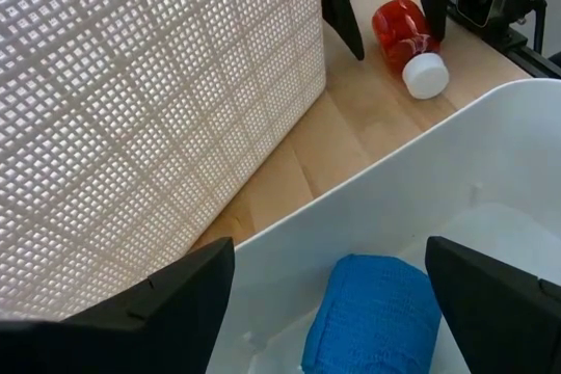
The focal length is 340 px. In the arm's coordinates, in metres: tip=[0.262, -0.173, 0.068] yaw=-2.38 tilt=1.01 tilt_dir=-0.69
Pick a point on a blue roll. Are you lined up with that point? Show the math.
Blue roll: pixel (370, 318)
Spot straight below the gripper: (344, 293)
Error right in the image ~ 0.009 m
Error up in the image ~ -0.012 m
Image right, in the arm's axes = (cos(yaw), sin(yaw)) = (cos(-2.38), sin(-2.38)) = (-0.724, -0.690)
Image up, in the arm's axes = (-sin(yaw), cos(yaw)) = (0.690, -0.724)
Move = error right * image right + error up * image up = 0.009 * (-0.724, -0.690) + (-0.012) * (0.690, -0.724) = (-0.015, 0.002) m
Target = tip + move = (0.262, -0.173) + (-0.015, 0.002) = (0.247, -0.171) m
Distance to move = sqrt((-0.015)**2 + 0.002**2) = 0.015 m
Lined up (within 0.02 m)? 0.015 < 0.02, so yes
